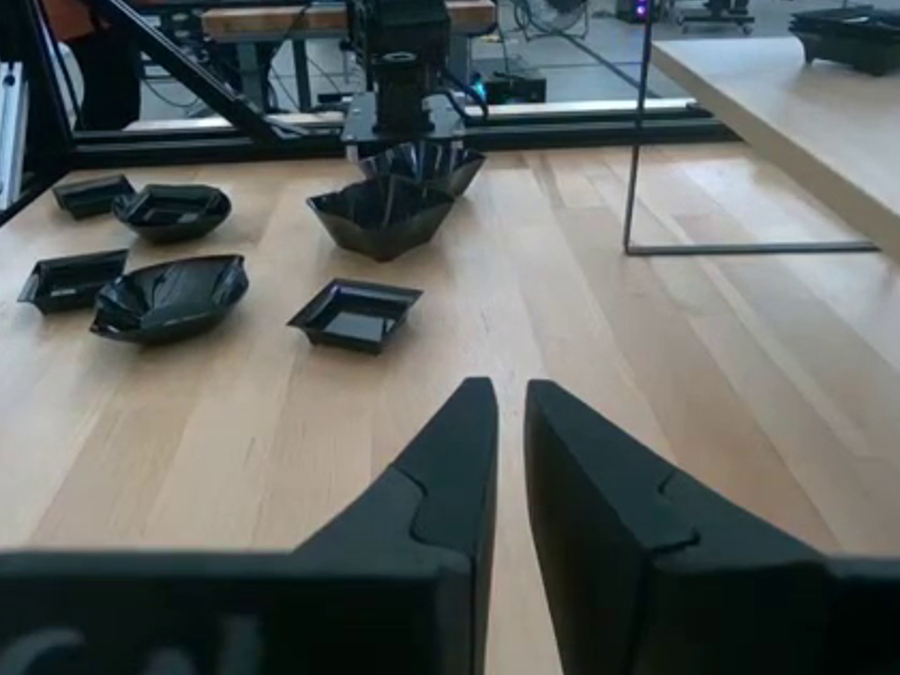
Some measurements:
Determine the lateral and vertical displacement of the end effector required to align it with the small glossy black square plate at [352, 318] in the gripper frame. 6.7 centimetres to the left and 9.8 centimetres down
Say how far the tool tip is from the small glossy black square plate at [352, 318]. 32.7 centimetres
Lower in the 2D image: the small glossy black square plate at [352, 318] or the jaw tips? the jaw tips
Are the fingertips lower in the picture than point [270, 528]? no
